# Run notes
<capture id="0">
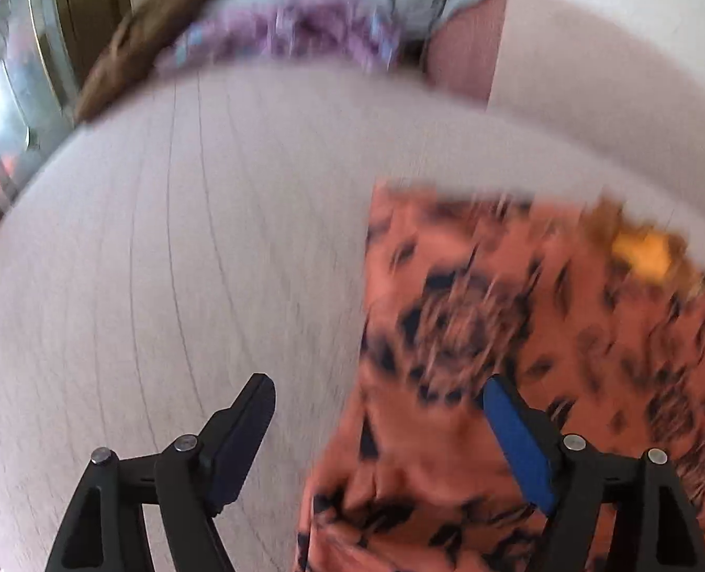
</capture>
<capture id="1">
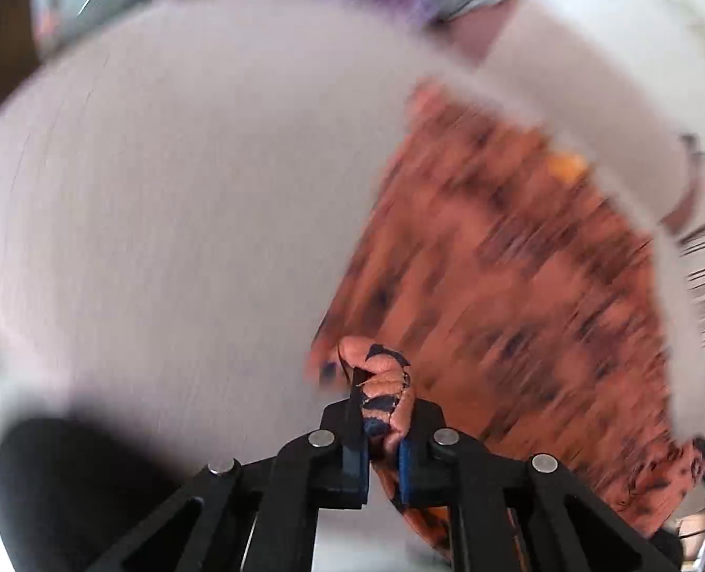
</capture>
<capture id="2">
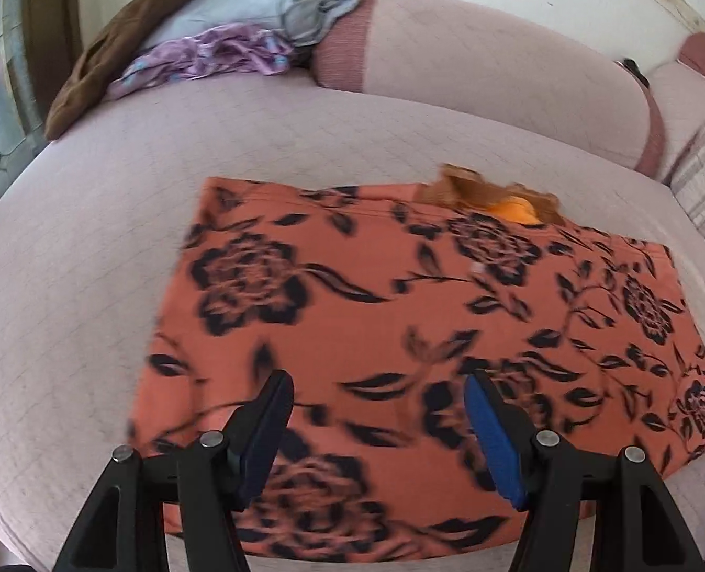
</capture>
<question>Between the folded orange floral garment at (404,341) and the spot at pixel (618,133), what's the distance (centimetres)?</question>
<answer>82.2</answer>
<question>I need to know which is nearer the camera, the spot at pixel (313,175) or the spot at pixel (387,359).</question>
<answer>spot at pixel (387,359)</answer>
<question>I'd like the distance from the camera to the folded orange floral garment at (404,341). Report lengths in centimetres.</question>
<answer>18.6</answer>
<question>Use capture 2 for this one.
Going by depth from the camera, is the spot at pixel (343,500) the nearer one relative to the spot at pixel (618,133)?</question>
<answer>Yes</answer>
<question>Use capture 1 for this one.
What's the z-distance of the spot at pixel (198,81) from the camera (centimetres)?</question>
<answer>26.4</answer>
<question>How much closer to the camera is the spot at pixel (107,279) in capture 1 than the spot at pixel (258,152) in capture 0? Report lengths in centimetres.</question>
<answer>10.2</answer>
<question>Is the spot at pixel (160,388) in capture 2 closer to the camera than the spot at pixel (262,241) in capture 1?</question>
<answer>Yes</answer>
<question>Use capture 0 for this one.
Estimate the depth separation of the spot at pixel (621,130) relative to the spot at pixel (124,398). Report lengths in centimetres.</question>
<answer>20.1</answer>
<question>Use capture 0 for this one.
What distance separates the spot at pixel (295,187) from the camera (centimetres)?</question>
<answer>25.7</answer>
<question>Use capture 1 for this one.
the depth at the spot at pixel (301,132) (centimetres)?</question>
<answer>26.7</answer>
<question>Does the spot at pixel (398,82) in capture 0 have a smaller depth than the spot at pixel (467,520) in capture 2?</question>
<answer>No</answer>
